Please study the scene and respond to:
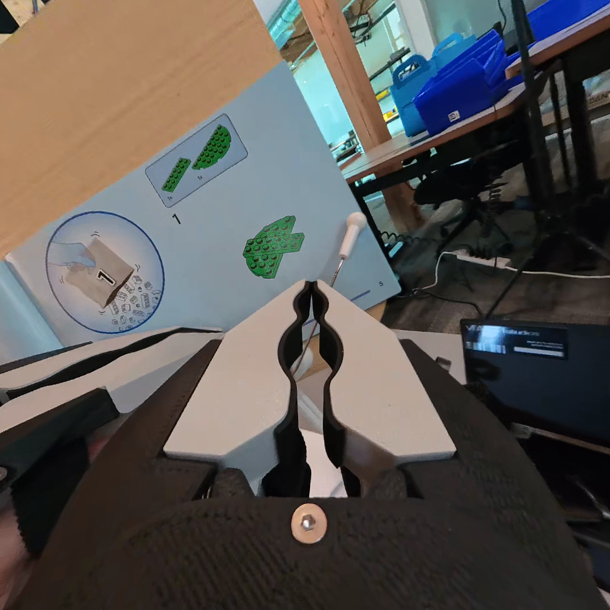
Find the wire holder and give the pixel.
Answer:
[354, 225]

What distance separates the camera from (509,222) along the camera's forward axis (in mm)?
1805

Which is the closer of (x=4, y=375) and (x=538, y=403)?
(x=4, y=375)

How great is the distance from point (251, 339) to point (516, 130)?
159.5 cm

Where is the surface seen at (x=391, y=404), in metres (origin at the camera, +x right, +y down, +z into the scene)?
(0.021, 0.025, 0.074)

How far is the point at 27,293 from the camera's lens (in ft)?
0.62

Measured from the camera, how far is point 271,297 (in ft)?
0.57

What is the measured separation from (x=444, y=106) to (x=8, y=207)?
1517mm

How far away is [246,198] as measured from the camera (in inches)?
6.45

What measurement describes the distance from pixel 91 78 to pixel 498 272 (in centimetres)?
177.0

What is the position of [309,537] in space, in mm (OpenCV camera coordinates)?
(1, 40, 51)

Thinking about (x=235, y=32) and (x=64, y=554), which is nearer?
(x=64, y=554)

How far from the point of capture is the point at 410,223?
2640 mm

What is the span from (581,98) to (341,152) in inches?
157.21

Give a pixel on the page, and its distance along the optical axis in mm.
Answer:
(223, 252), 171 mm

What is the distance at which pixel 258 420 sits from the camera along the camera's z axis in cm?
7.1

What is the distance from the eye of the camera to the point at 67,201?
0.574 ft

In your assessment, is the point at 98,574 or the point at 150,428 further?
the point at 150,428

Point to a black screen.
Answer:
[581,380]

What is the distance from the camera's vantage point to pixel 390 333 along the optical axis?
98mm
